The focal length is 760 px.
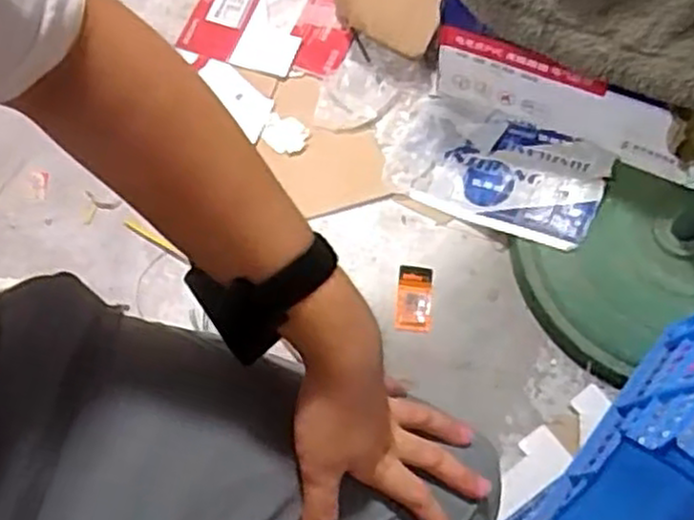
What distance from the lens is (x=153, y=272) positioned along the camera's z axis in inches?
43.97

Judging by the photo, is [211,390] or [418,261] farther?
[418,261]

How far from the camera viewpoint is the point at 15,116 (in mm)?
1110

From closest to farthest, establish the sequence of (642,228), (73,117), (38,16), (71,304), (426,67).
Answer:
(38,16) → (73,117) → (71,304) → (642,228) → (426,67)

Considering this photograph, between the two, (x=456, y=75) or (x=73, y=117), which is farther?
(x=456, y=75)

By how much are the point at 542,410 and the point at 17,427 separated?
795 millimetres

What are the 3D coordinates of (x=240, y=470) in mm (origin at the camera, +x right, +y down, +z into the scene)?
(-64, 127, 457)

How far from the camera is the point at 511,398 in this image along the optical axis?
3.569 feet

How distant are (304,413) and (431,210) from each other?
76.9 centimetres

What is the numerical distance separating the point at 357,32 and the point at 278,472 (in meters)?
0.94

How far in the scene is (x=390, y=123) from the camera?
1239mm

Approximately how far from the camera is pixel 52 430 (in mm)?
447

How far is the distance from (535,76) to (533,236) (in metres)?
0.24

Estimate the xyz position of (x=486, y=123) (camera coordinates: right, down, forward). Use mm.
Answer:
(217, -214, 1202)

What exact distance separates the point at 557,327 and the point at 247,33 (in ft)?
2.27

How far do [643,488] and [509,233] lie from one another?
1.854 ft

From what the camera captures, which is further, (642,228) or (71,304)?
(642,228)

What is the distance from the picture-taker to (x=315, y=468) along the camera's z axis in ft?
1.49

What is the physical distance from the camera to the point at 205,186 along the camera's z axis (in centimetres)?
38.5

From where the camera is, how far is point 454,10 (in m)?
1.12

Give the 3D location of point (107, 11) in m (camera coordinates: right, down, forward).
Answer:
(-0.117, -0.121, 0.362)

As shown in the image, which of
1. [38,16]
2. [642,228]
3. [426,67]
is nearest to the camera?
[38,16]

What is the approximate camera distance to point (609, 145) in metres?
1.15
